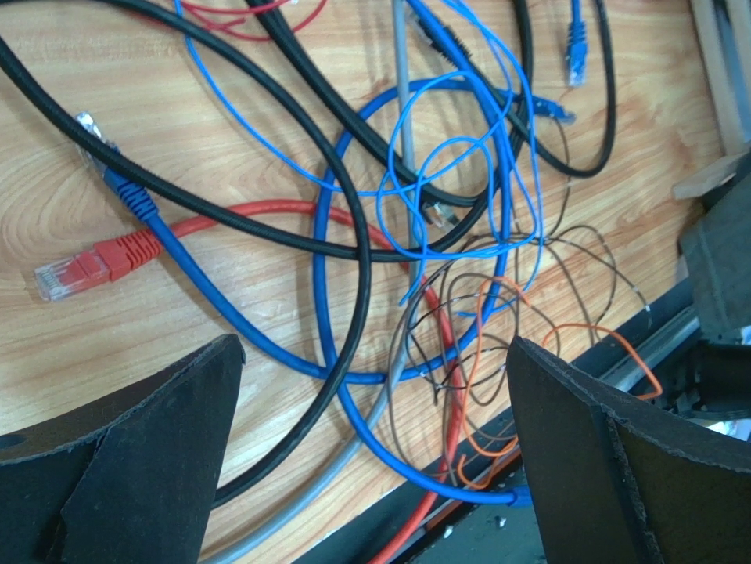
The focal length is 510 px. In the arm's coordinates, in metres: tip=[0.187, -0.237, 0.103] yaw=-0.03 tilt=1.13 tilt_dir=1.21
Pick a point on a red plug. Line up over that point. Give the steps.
Red plug: pixel (86, 267)
Spot straight below the gripper: (261, 353)
Error right in the picture: about -0.070 m
Error up in the picture: about 0.029 m
Picture right, in the arm's axes = (cos(yaw), sin(yaw)) = (cos(-0.03), sin(-0.03)) = (1.000, -0.030)
Picture up, in the arm's axes = (-sin(yaw), cos(yaw)) = (0.030, 1.000)
Move = error right * picture right + error up * picture up = -0.070 * (1.000, -0.030) + 0.029 * (0.030, 1.000) = (-0.069, 0.031) m
Target = tip + move = (0.187, -0.237) + (-0.069, 0.031) = (0.118, -0.206) m
Distance to move = sqrt((-0.069)^2 + 0.031^2) = 0.076 m
Lined up before the move (within 0.02 m)? 0.076 >= 0.02, so no
